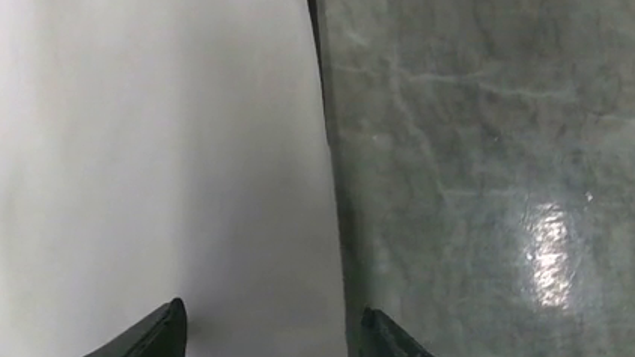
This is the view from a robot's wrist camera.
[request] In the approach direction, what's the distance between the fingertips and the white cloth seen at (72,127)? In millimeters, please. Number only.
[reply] 46
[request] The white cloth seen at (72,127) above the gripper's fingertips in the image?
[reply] yes
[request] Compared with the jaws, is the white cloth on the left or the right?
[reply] left
